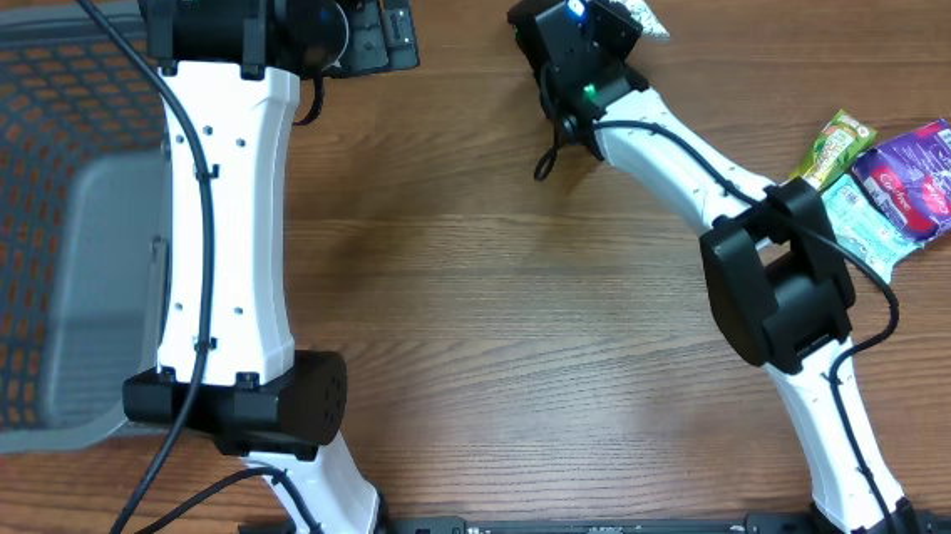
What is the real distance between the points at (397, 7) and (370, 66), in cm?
5.4
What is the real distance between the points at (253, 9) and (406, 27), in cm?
21.2
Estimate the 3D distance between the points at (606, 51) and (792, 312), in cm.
36.2
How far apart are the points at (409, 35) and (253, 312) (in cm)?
27.6
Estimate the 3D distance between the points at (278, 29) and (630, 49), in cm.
47.9
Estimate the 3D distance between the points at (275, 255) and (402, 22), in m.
0.24
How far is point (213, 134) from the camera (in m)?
0.41
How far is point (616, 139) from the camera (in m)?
0.66
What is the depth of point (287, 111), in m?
0.44
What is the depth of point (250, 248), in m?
0.42
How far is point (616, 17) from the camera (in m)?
0.81
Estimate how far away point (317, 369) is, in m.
0.48
